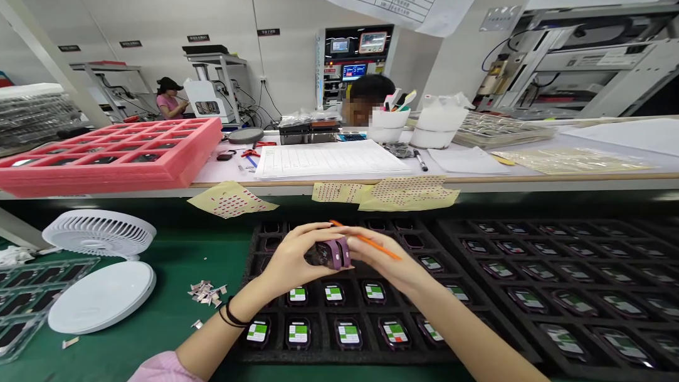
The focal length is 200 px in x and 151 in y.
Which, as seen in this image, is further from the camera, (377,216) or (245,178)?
(377,216)

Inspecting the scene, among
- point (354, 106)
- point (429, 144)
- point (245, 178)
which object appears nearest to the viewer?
point (245, 178)

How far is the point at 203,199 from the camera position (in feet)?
1.206

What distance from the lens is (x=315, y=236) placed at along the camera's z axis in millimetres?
253

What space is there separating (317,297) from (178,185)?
368mm

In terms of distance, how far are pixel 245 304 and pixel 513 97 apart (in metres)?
1.792

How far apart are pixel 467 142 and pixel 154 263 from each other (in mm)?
875

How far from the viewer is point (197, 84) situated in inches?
67.99

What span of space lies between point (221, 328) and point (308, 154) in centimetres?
43.0

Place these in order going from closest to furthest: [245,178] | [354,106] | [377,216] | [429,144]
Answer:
[245,178]
[429,144]
[377,216]
[354,106]

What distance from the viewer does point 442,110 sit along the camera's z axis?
50.2cm

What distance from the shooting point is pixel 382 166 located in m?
0.434

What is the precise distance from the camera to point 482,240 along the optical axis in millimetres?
563

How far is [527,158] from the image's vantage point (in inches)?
20.44

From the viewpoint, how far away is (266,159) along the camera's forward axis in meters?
0.428

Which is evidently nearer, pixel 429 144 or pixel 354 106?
pixel 429 144

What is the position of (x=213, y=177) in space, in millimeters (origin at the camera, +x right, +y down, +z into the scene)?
(-250, -37, 354)

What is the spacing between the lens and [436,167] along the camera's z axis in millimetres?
448

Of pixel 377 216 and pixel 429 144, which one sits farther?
pixel 377 216

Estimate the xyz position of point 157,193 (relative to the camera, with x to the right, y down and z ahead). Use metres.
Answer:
(-0.378, 0.007, 0.344)

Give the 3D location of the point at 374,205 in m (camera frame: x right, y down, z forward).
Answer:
(0.067, 0.040, 0.446)

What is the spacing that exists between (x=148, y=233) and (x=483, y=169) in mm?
686

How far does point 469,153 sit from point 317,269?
1.547ft
